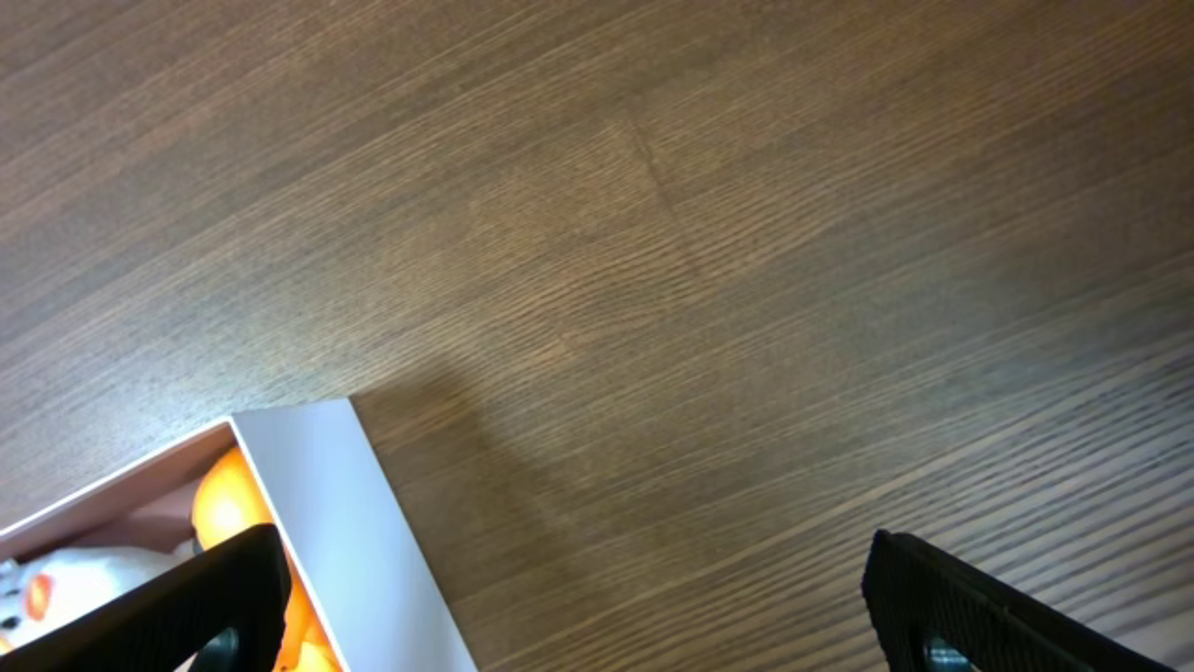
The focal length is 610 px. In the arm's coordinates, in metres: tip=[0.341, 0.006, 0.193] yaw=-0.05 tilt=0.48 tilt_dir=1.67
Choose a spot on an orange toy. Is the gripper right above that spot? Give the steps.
Orange toy: pixel (230, 510)
Going straight down, the gripper lands at: (624, 423)
Error right in the image ≈ -0.163 m
Error up in the image ≈ -0.034 m
Image right, in the arm's axes = (cos(yaw), sin(yaw)) = (cos(-0.05), sin(-0.05)) = (0.999, -0.050)
Image up, in the arm's axes = (-sin(yaw), cos(yaw)) = (0.050, 0.999)
Move = error right × image right + error up × image up = -0.163 × (0.999, -0.050) + (-0.034) × (0.050, 0.999) = (-0.165, -0.026) m
Goal = tip + move = (0.341, 0.006) + (-0.165, -0.026) = (0.176, -0.020) m
Length of the move = √((-0.165)² + (-0.026)²) = 0.167 m
Lined up (within 0.02 m)? 0.167 ≥ 0.02, so no
